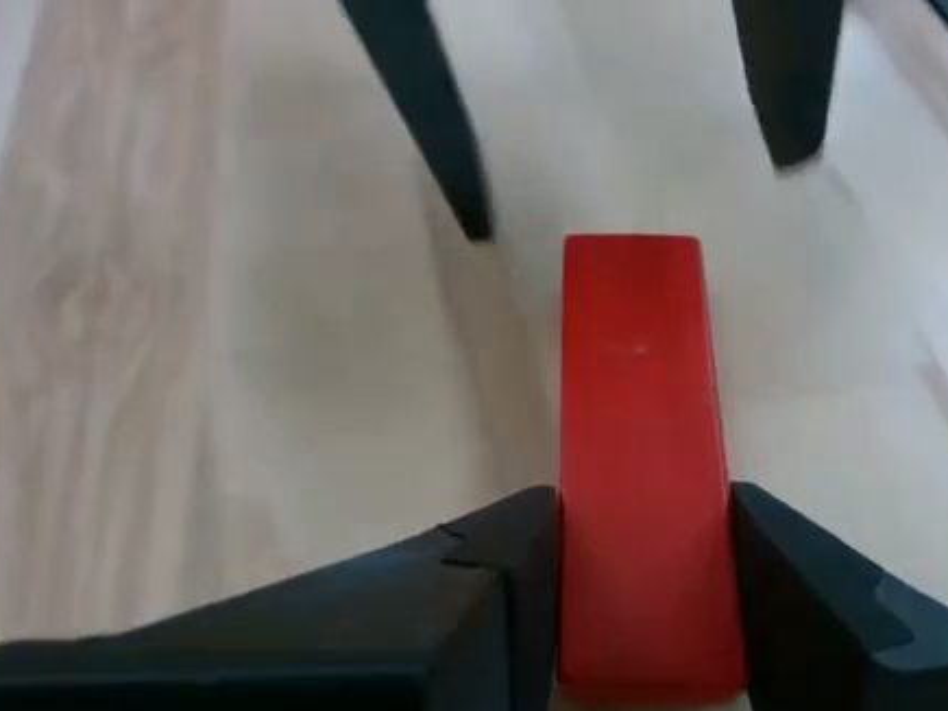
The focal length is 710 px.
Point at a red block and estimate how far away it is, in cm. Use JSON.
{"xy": [652, 613], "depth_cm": 9.2}
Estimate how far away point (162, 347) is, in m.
0.132
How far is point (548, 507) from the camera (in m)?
0.100
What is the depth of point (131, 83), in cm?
17.2
